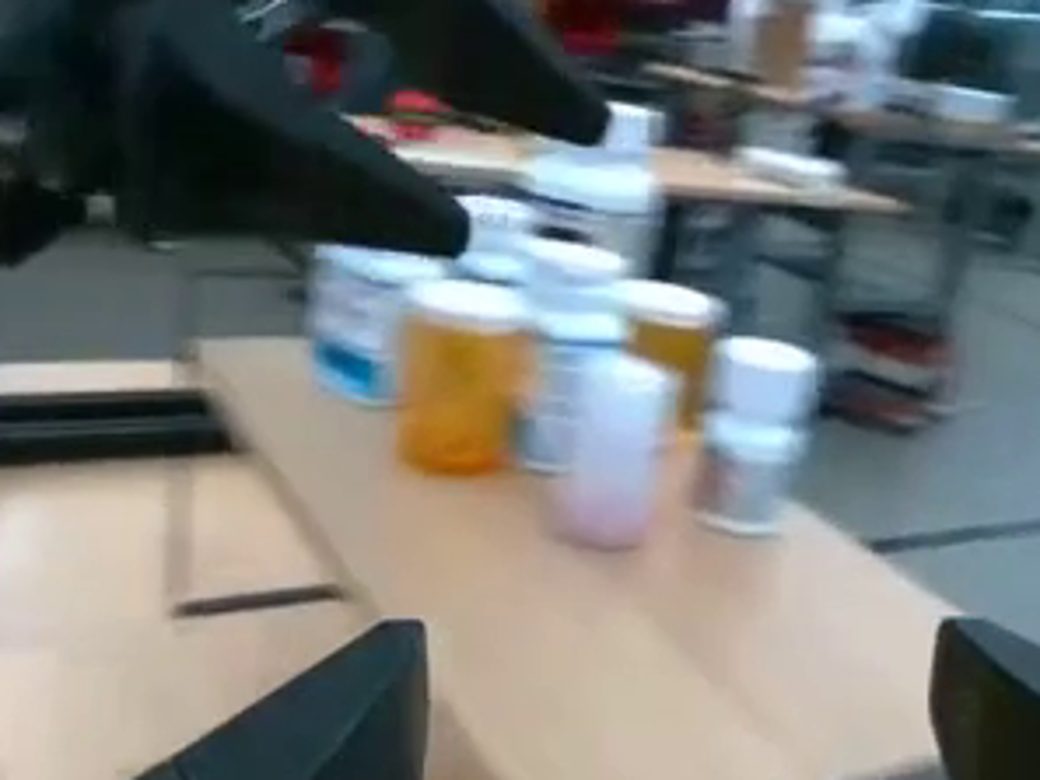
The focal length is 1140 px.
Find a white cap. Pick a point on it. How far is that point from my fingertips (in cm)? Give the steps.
Where the fingertips would meet: at (677, 657), depth ≈ 10.9 cm
White cap: at (768, 372), depth ≈ 40.1 cm
Ahead = object depth - fingertip depth = 40.1 - 10.9 = 29.2 cm
Right of the fingertips ≈ 6.0 cm
Down from the fingertips ≈ -5.1 cm
Distance = √(ahead² + right² + down²) = √(29.2² + 6.0² + (-5.1)²) = 30.2 cm
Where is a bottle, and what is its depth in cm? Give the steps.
Position in the image: (628, 390)
Edges: (571, 441), (659, 463)
Span in the image = √((659 - 571)² + (463 - 441)²) = 91 px
True span ≈ 3.2 cm
Distance from the camera = focal length · true span / span in the image = 1140 · 3.2 / 91 = 40.1 cm
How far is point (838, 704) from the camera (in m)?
0.322
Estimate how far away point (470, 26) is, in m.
0.293
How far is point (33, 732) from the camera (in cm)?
46.8
